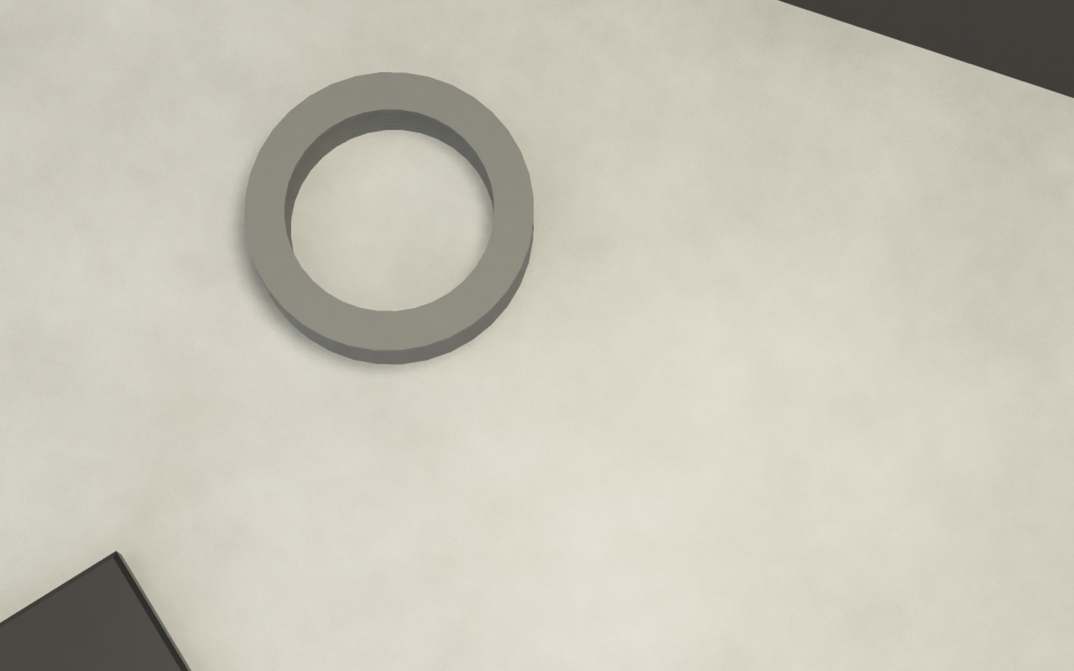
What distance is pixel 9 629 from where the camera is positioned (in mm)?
771

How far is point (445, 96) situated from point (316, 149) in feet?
0.17

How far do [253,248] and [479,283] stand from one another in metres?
0.08

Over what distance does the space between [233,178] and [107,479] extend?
121mm

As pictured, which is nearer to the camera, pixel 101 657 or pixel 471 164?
pixel 101 657

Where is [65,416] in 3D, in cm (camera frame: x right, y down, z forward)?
(-17.2, 3.0, 80.3)

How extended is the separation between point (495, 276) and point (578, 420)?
6.2 centimetres

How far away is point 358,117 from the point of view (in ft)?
2.65

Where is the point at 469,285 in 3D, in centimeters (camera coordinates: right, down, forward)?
(-2.4, -1.8, 79.1)

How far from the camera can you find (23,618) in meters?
0.77

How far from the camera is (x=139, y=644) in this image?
77.0 cm

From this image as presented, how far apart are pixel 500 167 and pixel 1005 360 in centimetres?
19.9

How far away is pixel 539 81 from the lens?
0.83m

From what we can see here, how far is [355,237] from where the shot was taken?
0.82 meters

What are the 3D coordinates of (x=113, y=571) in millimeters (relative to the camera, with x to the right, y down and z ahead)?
(-149, 83, 775)

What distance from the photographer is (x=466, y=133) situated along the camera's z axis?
803mm

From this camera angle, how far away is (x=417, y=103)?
0.81 meters

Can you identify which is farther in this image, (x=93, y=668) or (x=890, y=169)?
(x=890, y=169)

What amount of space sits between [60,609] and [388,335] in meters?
0.15

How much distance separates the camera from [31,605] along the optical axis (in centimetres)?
77.4

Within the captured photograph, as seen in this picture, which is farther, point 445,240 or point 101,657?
point 445,240
